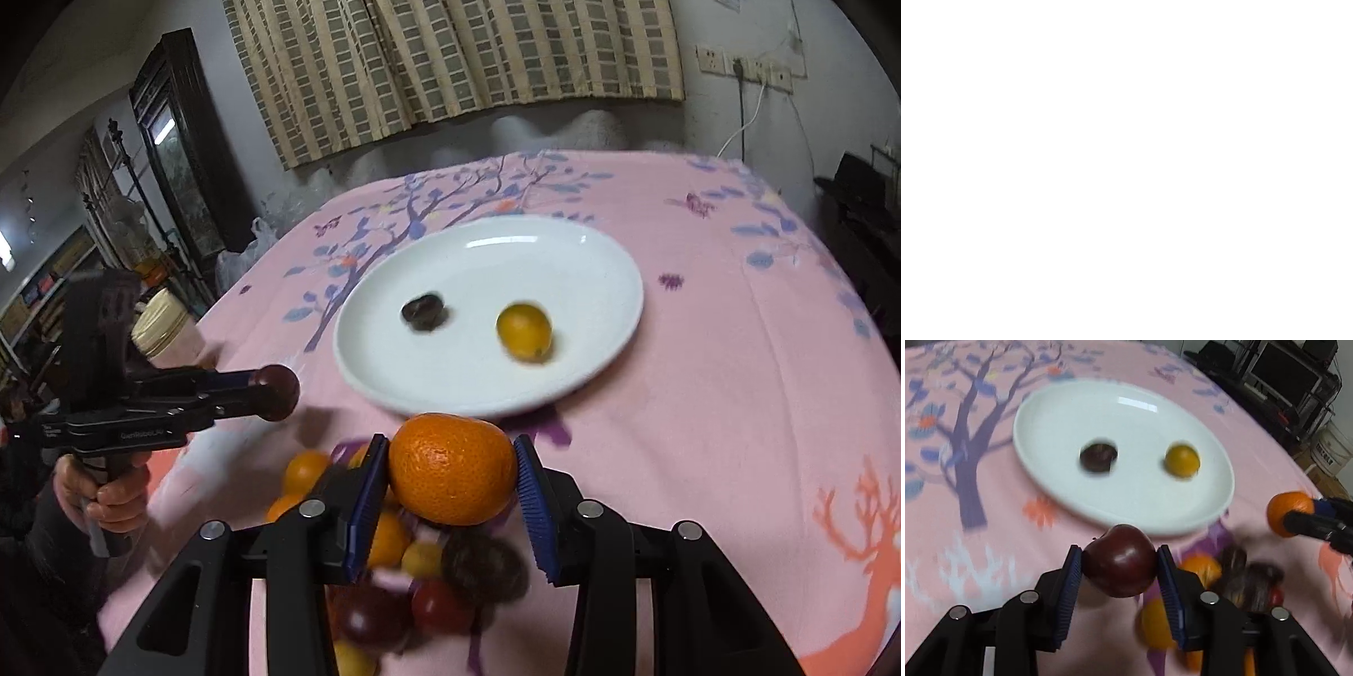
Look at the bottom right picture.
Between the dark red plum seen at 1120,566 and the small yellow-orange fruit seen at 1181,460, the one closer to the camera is the dark red plum.
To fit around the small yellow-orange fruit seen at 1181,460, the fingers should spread 4.1 centimetres.
